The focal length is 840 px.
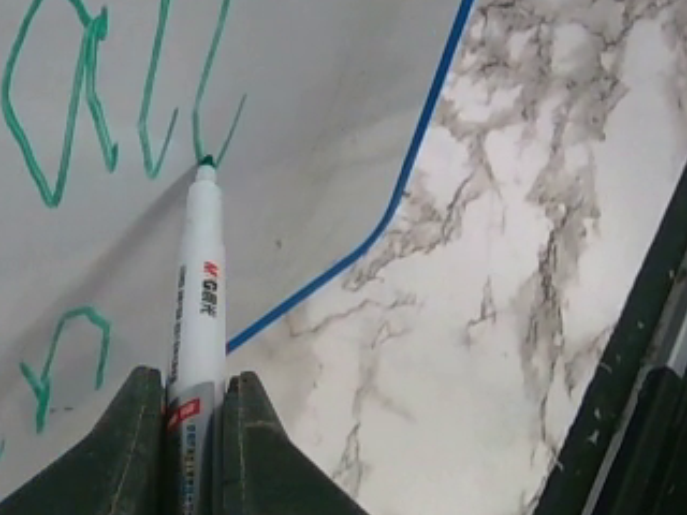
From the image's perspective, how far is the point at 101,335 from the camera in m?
0.210

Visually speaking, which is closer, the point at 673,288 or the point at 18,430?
the point at 18,430

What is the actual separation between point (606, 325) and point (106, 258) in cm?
27.2

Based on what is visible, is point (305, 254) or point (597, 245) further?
point (597, 245)

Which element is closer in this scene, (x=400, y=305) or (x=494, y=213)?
(x=400, y=305)

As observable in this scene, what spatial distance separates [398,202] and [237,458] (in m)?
0.229

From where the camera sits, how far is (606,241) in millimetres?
418

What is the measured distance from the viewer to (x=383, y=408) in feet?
1.028

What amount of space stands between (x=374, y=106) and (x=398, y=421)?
12.2 cm

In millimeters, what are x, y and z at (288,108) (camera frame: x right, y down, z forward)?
(-14, -38, 217)

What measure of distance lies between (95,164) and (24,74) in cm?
3.2

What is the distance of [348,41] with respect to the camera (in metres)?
0.220

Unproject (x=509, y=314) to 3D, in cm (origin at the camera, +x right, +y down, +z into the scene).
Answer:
(6.9, 2.4, 36.6)

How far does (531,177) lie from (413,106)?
0.452ft

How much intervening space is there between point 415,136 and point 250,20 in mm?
125

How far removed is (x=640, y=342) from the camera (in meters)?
0.417

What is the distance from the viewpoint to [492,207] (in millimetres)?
381

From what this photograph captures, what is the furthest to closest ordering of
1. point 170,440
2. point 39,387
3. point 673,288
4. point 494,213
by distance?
1. point 673,288
2. point 494,213
3. point 39,387
4. point 170,440

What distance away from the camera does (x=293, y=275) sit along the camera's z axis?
28.7cm

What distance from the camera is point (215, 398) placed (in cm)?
13.2

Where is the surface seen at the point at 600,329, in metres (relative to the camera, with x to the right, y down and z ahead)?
(0.114, 0.033, 0.395)

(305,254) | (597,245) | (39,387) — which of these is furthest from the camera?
(597,245)

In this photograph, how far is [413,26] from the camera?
0.245m
